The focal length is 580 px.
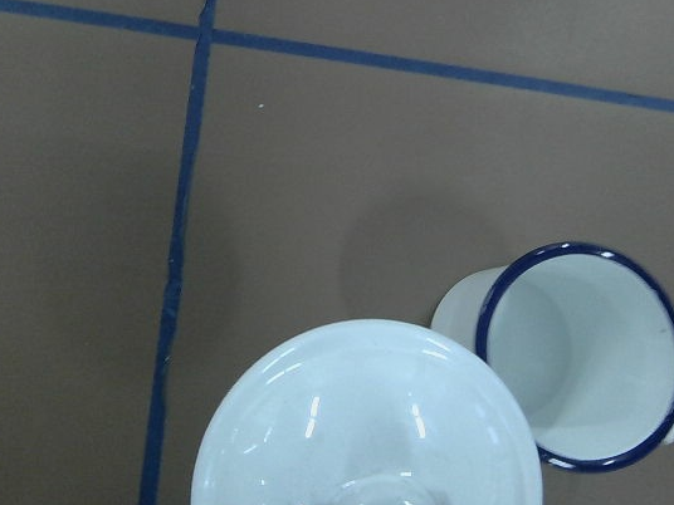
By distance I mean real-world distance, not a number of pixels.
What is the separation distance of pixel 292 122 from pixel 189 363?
0.160m

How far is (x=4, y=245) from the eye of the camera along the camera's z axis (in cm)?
33.8

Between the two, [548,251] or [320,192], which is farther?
[320,192]

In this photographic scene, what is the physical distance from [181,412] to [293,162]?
0.163 meters

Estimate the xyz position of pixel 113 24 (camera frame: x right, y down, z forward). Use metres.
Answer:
(-0.138, -0.141, 0.358)

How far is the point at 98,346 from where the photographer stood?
33.9cm

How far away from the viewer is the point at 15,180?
0.342m

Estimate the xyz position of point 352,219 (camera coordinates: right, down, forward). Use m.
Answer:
(0.010, -0.021, 0.366)

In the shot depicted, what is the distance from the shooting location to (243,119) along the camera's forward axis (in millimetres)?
362

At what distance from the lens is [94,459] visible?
0.333 metres

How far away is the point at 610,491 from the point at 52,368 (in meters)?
0.347

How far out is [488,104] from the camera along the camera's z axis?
1.263 feet

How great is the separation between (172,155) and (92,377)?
0.138m

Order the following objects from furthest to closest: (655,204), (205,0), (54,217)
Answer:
(655,204)
(205,0)
(54,217)

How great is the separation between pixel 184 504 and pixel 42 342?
0.123 metres

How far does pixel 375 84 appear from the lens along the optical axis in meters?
0.376

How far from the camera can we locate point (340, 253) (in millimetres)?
362

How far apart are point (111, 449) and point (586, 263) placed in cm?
27.5

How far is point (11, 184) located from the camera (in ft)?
1.120

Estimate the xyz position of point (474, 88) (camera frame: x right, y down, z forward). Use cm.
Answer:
(9.2, -10.9, 38.5)

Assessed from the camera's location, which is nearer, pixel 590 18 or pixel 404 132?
pixel 404 132

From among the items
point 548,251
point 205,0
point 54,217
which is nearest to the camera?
point 548,251
